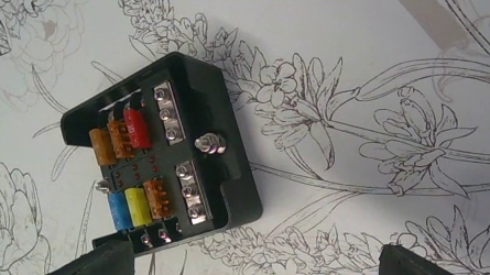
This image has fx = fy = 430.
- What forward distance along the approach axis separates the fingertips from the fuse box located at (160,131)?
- Estimated 3.2 inches.
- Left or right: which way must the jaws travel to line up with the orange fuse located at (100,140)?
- Easy: left.
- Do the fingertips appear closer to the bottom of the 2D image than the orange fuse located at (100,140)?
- Yes.
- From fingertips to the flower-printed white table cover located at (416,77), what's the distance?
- Distance is 4.2 inches.
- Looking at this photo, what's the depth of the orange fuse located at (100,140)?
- Somewhere near 8.7 inches.
